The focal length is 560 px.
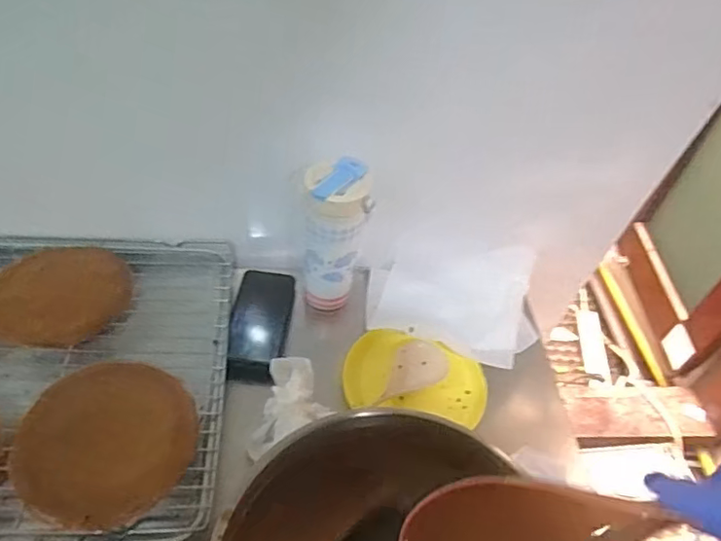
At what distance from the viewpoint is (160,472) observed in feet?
1.83

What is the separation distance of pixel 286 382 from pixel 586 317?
4.719 ft

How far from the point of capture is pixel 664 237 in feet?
5.61

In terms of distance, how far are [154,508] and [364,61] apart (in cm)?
88.0

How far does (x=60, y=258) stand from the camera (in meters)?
0.72

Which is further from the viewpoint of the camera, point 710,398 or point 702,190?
point 702,190

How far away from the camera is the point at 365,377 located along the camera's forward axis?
0.71 meters

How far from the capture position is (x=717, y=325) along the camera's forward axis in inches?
54.95

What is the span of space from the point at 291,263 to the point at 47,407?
38.0 cm

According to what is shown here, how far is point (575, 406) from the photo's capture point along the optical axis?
1.43 meters

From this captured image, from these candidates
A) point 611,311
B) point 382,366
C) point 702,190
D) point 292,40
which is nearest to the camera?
point 382,366

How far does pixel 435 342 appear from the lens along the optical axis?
75.2cm

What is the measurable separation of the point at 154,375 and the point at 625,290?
5.118 feet

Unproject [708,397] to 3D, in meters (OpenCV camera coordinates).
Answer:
(0.872, 0.319, 1.437)

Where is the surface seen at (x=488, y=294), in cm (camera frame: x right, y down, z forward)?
(18.5, 3.5, 81.9)

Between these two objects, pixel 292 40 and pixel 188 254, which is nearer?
pixel 188 254

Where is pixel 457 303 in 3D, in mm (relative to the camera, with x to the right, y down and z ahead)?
(138, 47, 808)

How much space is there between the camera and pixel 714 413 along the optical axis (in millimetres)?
1427

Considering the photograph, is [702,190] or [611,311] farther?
[611,311]

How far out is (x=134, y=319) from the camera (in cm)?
76.0

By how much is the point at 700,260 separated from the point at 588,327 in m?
0.38

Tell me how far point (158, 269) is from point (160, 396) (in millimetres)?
240

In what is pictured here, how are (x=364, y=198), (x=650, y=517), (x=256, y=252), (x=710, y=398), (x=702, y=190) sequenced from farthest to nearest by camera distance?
(x=702, y=190) > (x=710, y=398) > (x=256, y=252) > (x=364, y=198) > (x=650, y=517)
